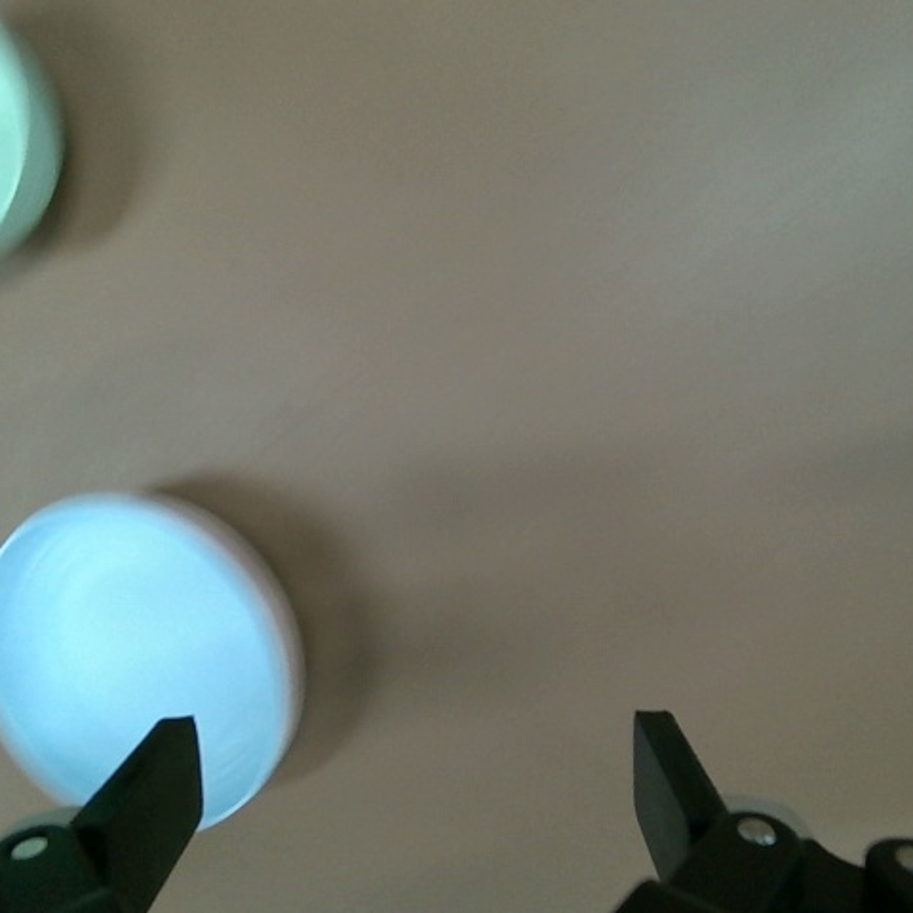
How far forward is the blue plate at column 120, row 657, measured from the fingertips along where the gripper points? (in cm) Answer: It's 24.9cm.
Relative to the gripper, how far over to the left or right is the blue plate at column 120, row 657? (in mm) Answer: Best guess: 185mm left.
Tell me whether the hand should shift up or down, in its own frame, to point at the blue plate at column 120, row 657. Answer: Move the gripper down.
